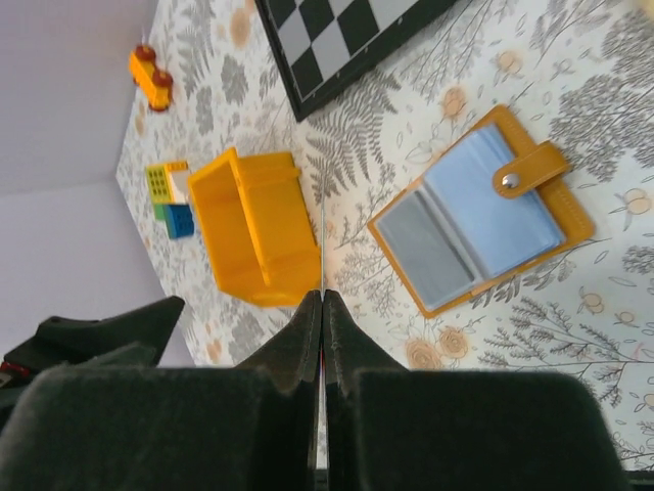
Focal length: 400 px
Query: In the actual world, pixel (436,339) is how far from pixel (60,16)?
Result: 64.3 cm.
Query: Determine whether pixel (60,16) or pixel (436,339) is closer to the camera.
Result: Pixel (436,339).
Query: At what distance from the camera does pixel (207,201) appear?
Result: 47.9 cm.
